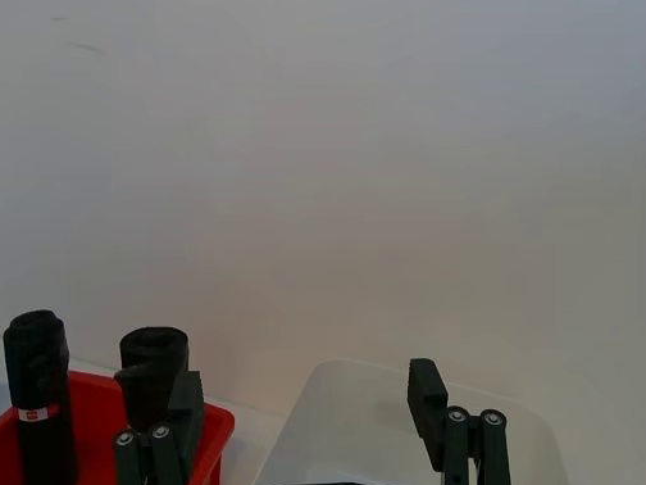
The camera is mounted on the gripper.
viewer distance to the spot at pixel 199,263: 493 millimetres
the spot at pixel 213,189 depth estimate: 463 millimetres
estimated depth of the spot at pixel 136,26: 428 millimetres
depth at the spot at pixel 340,187: 435 millimetres
depth to the spot at pixel 472,107: 390 millimetres
depth reading for the spot at pixel 265,10: 400 millimetres
the spot at pixel 296,317 depth (from camera): 488 millimetres
